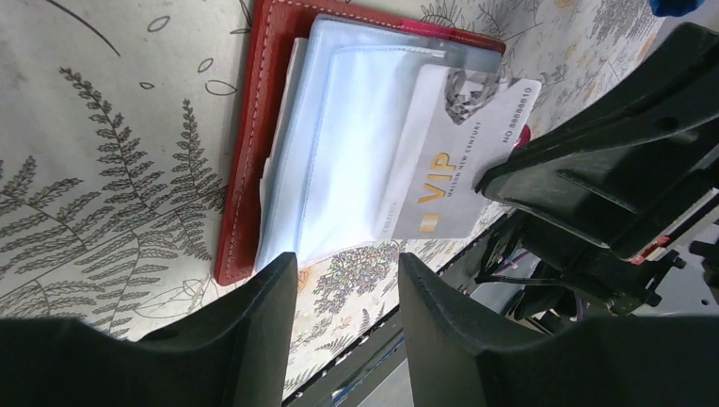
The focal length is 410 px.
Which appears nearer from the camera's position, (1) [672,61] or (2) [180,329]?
(2) [180,329]

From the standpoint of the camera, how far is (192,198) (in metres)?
0.12

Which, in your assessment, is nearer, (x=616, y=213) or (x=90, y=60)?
(x=90, y=60)

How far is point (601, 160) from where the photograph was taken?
7.37 inches

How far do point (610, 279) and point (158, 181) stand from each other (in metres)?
0.44

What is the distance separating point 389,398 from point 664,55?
435mm

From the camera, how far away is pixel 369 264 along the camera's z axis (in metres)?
0.25

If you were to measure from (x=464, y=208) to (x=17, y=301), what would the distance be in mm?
171

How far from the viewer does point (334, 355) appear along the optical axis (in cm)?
28.6

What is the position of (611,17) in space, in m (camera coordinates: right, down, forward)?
(0.215, -0.159, 0.345)

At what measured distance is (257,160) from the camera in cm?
13.1

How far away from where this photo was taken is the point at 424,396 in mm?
93

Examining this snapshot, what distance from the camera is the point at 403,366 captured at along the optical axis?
17.64 inches

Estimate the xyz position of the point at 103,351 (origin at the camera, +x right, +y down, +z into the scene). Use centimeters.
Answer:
(-2.4, 1.4, 3.7)

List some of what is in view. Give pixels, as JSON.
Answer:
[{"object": "clear sleeve", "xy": [349, 135]}]

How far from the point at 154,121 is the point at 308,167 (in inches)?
2.04

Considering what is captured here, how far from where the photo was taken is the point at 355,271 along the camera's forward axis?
239 mm

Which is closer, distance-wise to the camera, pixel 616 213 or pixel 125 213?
pixel 125 213
